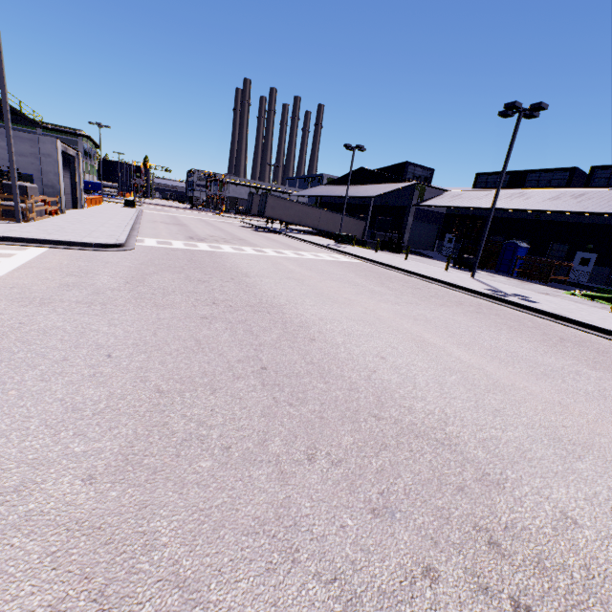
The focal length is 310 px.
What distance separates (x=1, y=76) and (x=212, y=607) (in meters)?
20.5

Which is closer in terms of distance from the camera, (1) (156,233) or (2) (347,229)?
(1) (156,233)

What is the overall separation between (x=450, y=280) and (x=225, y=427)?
16.6 meters

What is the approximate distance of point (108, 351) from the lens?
16.5 feet

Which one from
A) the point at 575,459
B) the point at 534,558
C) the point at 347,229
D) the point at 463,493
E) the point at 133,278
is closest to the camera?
the point at 534,558

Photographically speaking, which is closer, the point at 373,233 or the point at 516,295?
the point at 516,295

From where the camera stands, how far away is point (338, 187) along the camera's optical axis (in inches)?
1866

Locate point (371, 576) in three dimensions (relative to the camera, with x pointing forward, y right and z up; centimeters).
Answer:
(236, 50, -208)

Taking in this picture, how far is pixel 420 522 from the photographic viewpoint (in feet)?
9.36

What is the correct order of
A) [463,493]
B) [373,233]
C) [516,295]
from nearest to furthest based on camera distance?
[463,493] < [516,295] < [373,233]

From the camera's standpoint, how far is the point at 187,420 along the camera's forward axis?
12.2ft

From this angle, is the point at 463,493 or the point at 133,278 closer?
the point at 463,493

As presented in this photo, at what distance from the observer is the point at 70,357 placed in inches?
185

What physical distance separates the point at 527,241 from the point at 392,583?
37.3 m

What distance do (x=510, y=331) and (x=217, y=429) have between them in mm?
9722

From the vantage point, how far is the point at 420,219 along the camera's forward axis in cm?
3816

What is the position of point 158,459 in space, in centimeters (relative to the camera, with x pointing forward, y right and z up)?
(312, -150, -156)

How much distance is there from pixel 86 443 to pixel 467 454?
438 centimetres

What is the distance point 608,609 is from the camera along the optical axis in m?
2.37

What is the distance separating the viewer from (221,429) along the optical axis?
365 centimetres

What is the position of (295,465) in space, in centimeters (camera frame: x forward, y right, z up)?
(329, -12, -171)

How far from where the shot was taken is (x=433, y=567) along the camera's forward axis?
8.15 ft

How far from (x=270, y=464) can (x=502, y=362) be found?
619 cm
